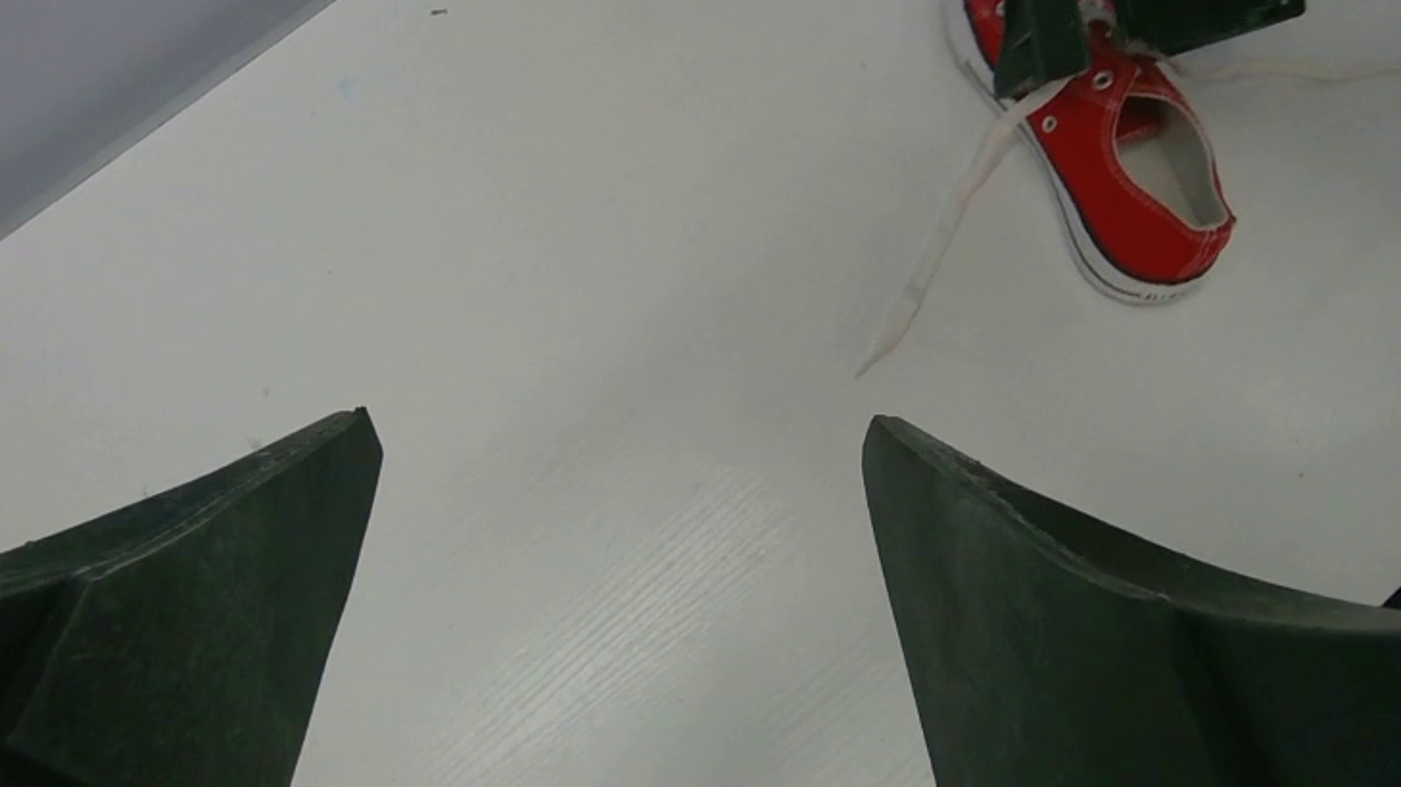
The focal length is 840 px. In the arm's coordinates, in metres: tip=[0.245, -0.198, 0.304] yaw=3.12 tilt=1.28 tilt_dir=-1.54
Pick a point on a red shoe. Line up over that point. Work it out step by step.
Red shoe: pixel (1114, 135)
Spot straight below the gripper: (738, 591)
Offset right in the image ≈ 0.204 m
Offset up in the image ≈ 0.220 m
Image right, in the arm's axes = (cos(yaw), sin(yaw)) = (cos(3.12), sin(3.12)) = (-1.000, 0.022)
Image up, in the arm's axes = (-sin(yaw), cos(yaw)) = (-0.022, -1.000)
Move = offset right × image right + offset up × image up = 0.204 × (-1.000, 0.022) + 0.220 × (-0.022, -1.000) = (-0.209, -0.216) m
New position = tip + move = (0.245, -0.198) + (-0.209, -0.216) = (0.036, -0.414) m
Length of the move = √((-0.209)² + (-0.216)²) = 0.301 m
Lined up already (within 0.02 m)? 0.301 ≥ 0.02, so no
